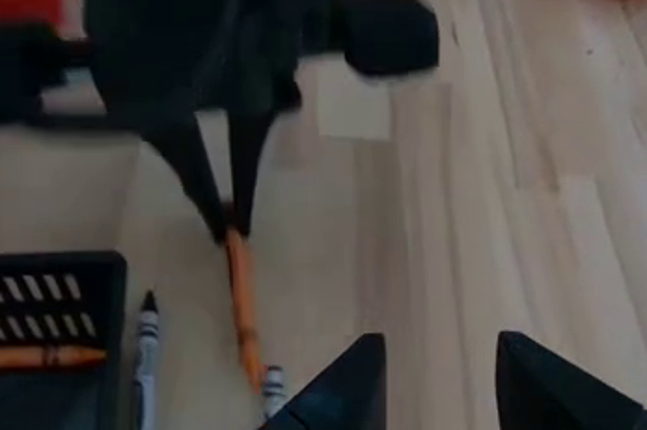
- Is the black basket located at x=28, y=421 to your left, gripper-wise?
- Yep
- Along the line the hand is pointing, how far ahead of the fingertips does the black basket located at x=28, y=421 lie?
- 10.0 cm
